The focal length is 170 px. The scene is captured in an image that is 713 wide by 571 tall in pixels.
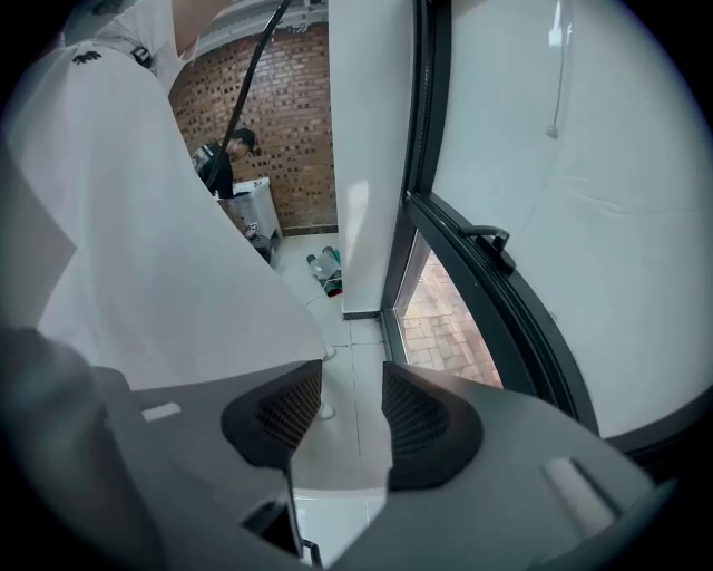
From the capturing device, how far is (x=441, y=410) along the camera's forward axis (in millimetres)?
48

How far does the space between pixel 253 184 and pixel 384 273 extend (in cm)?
154.2

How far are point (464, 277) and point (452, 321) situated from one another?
113.9cm

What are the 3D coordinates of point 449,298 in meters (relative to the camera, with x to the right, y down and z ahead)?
(0.847, 0.147, 1.398)

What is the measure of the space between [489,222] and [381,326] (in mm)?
914

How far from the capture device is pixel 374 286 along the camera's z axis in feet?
3.170

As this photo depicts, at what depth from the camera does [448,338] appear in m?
1.151

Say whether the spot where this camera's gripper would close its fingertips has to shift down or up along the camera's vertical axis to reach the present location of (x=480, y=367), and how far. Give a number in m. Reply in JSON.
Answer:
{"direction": "down", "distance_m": 0.562}

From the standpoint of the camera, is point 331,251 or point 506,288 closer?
point 506,288

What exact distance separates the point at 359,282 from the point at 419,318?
2.160 ft

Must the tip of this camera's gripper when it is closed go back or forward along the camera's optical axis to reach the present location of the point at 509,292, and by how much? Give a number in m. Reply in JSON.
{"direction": "forward", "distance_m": 0.102}

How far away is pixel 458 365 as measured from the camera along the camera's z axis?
1.006 metres

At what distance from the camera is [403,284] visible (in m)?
0.932

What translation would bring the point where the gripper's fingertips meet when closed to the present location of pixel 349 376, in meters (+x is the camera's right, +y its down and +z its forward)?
(-0.030, 0.511, 0.822)

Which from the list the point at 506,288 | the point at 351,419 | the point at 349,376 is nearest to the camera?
the point at 506,288

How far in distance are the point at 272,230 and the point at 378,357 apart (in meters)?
1.588

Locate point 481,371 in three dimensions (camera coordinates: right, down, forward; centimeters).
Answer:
(89.7, 64.0, 94.7)

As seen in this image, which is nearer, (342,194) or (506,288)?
(506,288)

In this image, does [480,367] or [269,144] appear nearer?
[480,367]

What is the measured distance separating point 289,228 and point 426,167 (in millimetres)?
1763

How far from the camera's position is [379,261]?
0.835 m

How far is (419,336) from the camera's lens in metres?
1.179

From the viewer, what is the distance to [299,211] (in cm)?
173.4

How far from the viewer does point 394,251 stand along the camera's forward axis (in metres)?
0.762

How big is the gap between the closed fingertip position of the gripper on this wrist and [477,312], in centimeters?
29.1

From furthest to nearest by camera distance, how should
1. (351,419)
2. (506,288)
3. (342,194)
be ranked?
(351,419)
(342,194)
(506,288)

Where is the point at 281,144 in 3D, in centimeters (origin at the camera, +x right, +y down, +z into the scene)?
(-67.9, -126.0, 121.3)
